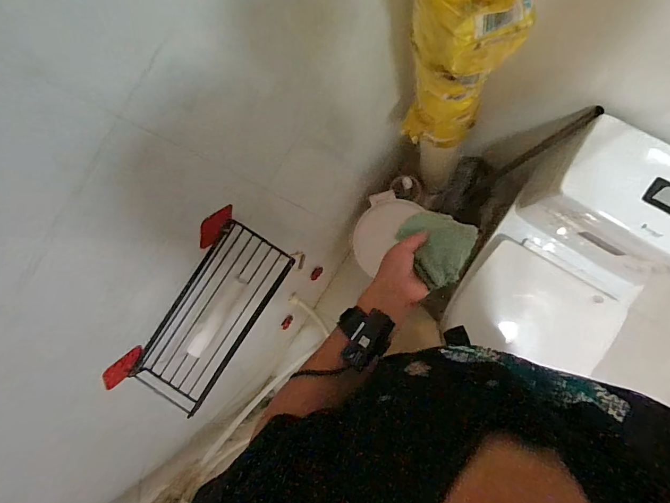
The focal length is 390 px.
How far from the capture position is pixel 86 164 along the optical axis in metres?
0.330

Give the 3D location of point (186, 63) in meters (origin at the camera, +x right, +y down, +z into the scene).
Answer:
(-0.143, -0.182, 0.389)

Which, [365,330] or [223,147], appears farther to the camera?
[223,147]

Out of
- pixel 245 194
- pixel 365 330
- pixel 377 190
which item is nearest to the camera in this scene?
pixel 365 330

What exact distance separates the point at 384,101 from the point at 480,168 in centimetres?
51.2

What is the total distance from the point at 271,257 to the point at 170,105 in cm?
27.5

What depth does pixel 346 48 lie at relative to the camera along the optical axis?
0.597 meters

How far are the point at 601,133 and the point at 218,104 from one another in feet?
2.051

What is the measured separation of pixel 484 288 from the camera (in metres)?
0.943

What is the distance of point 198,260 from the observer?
1.861 ft

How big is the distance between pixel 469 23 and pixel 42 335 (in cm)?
54.1

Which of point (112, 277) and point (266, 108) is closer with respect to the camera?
point (112, 277)

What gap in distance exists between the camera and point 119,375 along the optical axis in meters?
0.585

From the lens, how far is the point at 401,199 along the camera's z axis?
4.009 ft

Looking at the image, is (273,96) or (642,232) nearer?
(273,96)

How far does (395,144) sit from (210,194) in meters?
0.675

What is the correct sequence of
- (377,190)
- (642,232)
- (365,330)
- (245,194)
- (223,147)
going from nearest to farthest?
1. (365,330)
2. (223,147)
3. (245,194)
4. (642,232)
5. (377,190)

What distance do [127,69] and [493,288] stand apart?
856 mm

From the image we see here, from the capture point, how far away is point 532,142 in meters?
1.009

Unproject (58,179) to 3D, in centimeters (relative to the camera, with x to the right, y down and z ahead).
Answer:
(-21.0, -5.5, 31.2)

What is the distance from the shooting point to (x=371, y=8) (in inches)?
23.01

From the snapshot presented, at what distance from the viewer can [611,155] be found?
0.657 metres

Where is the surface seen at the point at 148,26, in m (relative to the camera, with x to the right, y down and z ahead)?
(-0.153, -0.185, 0.332)
